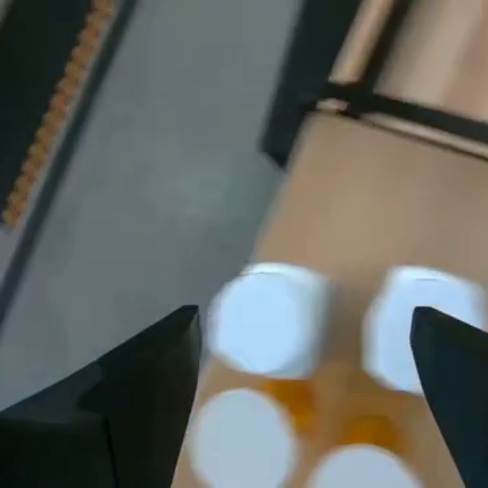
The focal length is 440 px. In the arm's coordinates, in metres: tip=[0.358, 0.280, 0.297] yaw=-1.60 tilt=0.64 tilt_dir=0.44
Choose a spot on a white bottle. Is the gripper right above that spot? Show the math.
White bottle: pixel (271, 305)
Going straight down, the gripper lands at: (370, 334)
Error right in the image: about -0.027 m
Error up in the image: about 0.009 m
Image right, in the arm's axes = (cos(yaw), sin(yaw)) = (cos(-1.60), sin(-1.60)) = (-0.029, -1.000)
Image up, in the arm's axes = (-sin(yaw), cos(yaw)) = (1.000, -0.029)
Move = error right * image right + error up * image up = -0.027 * (-0.029, -1.000) + 0.009 * (1.000, -0.029) = (0.010, 0.027) m
New position = tip + move = (0.358, 0.280) + (0.010, 0.027) = (0.368, 0.307) m
Length of the move = sqrt(0.010^2 + 0.027^2) = 0.029 m
Lined up (within 0.02 m)? 0.029 >= 0.02, so no
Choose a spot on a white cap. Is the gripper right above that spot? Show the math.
White cap: pixel (244, 442)
Going straight down, the gripper lands at: (370, 334)
Error right in the image: about -0.048 m
Error up in the image: about -0.046 m
Image right, in the arm's axes = (cos(yaw), sin(yaw)) = (cos(-1.60), sin(-1.60)) = (-0.029, -1.000)
Image up, in the arm's axes = (-sin(yaw), cos(yaw)) = (1.000, -0.029)
Move = error right * image right + error up * image up = -0.048 * (-0.029, -1.000) + (-0.046) * (1.000, -0.029) = (-0.045, 0.049) m
New position = tip + move = (0.358, 0.280) + (-0.045, 0.049) = (0.313, 0.329) m
Length of the move = sqrt((-0.045)^2 + 0.049^2) = 0.067 m
Lined up (within 0.02 m)? 0.067 >= 0.02, so no
